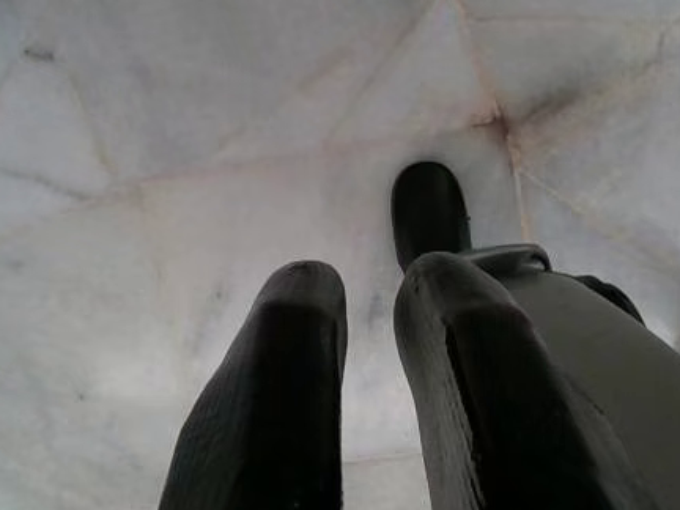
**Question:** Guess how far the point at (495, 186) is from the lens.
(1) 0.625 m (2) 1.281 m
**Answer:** (1)

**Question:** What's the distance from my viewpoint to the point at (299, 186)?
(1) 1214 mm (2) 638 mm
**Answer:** (2)

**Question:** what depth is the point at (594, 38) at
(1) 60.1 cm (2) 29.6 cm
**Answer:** (1)

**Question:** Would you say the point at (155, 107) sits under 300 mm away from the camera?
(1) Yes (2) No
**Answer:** (2)

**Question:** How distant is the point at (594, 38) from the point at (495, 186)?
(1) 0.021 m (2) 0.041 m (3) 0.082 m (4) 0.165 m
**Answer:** (4)

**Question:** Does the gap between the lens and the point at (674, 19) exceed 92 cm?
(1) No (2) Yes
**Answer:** (1)

